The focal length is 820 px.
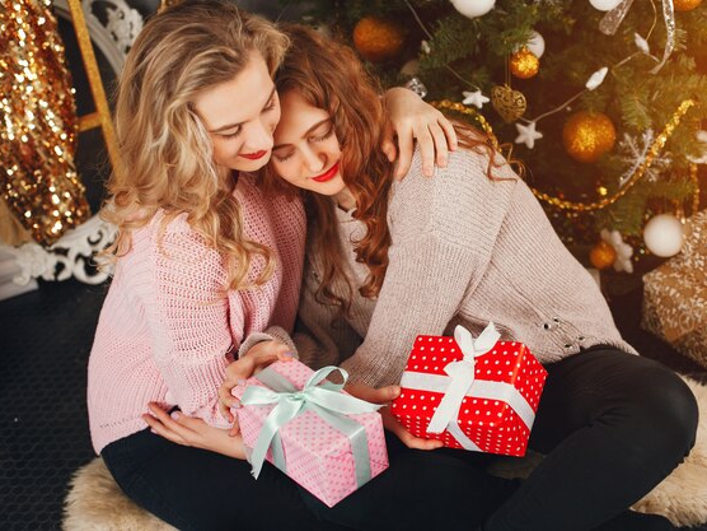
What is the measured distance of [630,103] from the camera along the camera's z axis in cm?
187

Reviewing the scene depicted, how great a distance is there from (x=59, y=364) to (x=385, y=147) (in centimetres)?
131

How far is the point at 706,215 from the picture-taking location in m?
2.08

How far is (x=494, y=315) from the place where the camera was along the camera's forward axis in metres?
1.66

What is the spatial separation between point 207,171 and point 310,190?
0.31 meters

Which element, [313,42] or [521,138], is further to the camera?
[521,138]

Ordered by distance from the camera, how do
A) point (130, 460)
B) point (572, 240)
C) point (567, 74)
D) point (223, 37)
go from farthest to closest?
point (572, 240)
point (567, 74)
point (130, 460)
point (223, 37)

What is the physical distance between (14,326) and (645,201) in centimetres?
190

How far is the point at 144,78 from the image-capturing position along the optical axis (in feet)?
4.63

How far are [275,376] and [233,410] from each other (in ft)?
0.52

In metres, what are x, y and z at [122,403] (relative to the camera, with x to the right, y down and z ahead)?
(-0.48, 0.28, 1.70)

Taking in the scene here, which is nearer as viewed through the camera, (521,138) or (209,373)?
(209,373)

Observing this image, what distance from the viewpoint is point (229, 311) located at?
1.65m

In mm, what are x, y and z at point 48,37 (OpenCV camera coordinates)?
(-840, -628, 2261)

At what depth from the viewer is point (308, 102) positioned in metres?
1.52

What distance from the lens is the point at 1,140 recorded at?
2261mm

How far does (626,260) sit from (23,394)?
1.71 meters

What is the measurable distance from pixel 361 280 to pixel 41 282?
1438mm

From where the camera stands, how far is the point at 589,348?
5.43ft

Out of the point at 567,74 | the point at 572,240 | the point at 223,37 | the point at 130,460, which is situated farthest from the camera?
the point at 572,240

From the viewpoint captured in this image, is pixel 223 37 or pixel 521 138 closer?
pixel 223 37

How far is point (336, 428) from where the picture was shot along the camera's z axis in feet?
4.52

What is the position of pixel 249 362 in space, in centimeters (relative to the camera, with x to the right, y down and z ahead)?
(-20, 19, 158)
